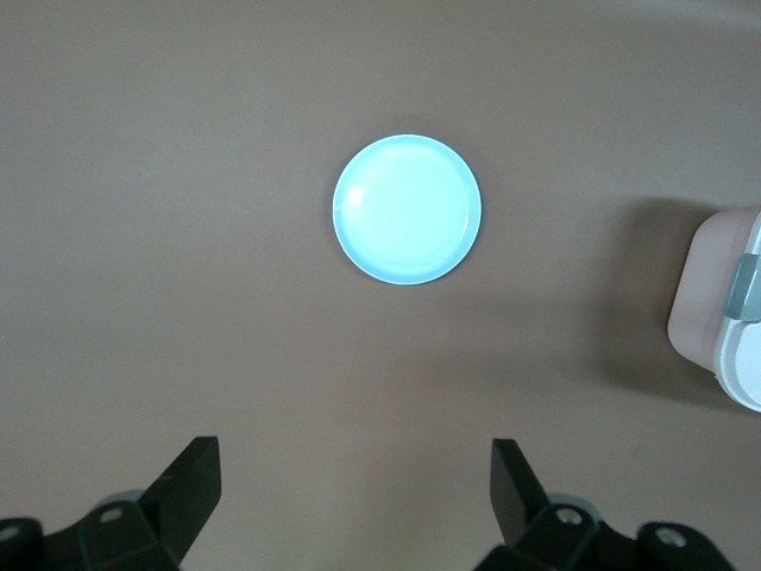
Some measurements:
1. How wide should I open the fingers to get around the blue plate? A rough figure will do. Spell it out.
eighteen centimetres
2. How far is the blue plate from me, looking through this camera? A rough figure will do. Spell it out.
fifty-nine centimetres
